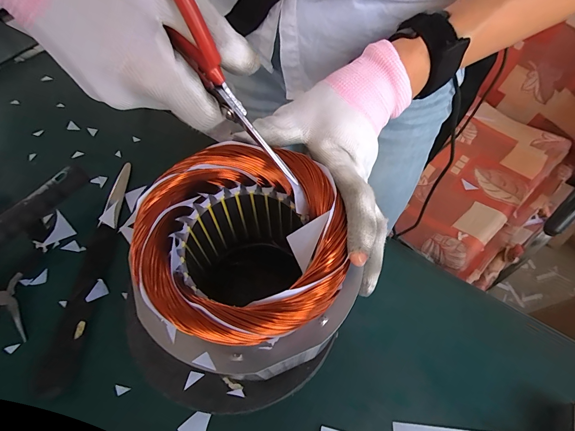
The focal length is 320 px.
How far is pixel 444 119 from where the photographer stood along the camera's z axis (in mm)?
393

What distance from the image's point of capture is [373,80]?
0.730 ft

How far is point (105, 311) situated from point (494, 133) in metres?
0.79

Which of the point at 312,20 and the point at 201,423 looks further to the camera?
the point at 312,20

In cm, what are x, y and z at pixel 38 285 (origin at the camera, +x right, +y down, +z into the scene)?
(-24.1, 6.8, 30.6)

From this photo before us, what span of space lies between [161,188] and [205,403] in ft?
0.58

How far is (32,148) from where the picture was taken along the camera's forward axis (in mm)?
385

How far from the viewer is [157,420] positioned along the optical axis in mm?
255

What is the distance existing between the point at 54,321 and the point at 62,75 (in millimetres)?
362

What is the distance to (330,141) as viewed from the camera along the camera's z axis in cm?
21.3

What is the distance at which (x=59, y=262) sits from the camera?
0.32 meters

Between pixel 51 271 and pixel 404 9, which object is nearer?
pixel 404 9

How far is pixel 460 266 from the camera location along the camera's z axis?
1.783 ft

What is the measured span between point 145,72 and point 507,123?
0.81 metres

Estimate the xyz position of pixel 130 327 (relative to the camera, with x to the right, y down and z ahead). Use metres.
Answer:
(-0.140, 0.100, 0.282)

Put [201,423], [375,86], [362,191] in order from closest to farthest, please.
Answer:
[362,191] < [375,86] < [201,423]

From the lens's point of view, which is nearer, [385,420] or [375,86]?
[375,86]

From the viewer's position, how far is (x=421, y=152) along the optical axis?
1.370 feet

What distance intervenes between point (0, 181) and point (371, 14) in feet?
1.43

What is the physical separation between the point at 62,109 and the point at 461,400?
560mm

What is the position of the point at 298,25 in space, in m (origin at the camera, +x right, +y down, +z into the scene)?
(0.010, -0.176, 0.293)

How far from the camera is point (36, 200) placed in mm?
308

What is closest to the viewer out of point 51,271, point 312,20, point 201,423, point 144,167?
point 201,423
